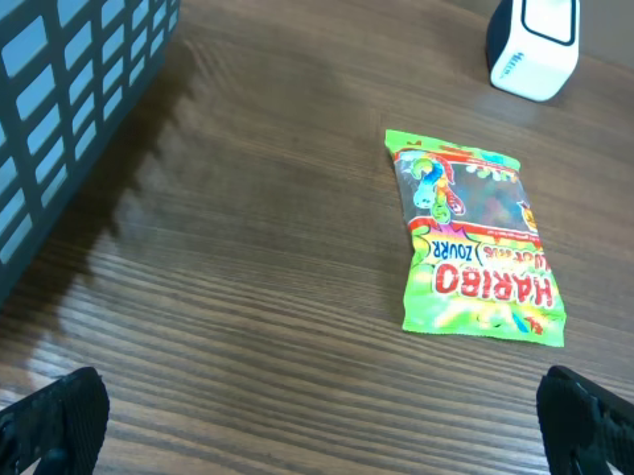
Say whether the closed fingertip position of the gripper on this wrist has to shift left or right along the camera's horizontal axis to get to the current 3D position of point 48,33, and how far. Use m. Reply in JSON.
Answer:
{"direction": "left", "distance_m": 0.111}

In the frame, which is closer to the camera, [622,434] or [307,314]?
[622,434]

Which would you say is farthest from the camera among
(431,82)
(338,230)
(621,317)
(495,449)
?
(431,82)

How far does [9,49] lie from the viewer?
0.157m

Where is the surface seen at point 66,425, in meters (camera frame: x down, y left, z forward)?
(0.036, 0.048, 0.082)

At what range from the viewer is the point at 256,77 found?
0.410 metres

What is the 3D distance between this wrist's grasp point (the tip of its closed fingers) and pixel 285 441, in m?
0.178

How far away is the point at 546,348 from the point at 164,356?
28.2cm

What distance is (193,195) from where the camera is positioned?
12.65 inches

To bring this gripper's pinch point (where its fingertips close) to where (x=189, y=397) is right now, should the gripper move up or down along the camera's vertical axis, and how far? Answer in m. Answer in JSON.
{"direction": "down", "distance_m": 0.059}

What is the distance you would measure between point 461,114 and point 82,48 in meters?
0.376

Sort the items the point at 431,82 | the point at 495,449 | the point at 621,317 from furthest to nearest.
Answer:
the point at 431,82 → the point at 621,317 → the point at 495,449

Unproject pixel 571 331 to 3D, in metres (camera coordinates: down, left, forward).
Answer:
(0.078, -0.210, 0.346)

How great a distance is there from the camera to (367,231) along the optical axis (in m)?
0.346

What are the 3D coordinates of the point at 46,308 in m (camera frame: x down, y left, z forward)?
(0.042, 0.159, 0.255)

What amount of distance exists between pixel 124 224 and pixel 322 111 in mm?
209

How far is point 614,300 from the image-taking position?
37.7cm

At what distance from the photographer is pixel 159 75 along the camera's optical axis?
378 millimetres

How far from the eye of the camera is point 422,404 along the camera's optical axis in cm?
28.2

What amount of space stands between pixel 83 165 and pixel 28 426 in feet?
0.827

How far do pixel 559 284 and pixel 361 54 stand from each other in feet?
1.027

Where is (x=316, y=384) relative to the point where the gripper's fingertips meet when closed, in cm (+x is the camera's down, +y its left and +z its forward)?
(6.0, 0.2, 17.7)

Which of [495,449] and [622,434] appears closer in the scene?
[622,434]

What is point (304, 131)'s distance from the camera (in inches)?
15.24

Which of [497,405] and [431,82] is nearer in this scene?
[497,405]

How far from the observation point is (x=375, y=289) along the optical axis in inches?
12.57

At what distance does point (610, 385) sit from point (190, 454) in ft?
1.031
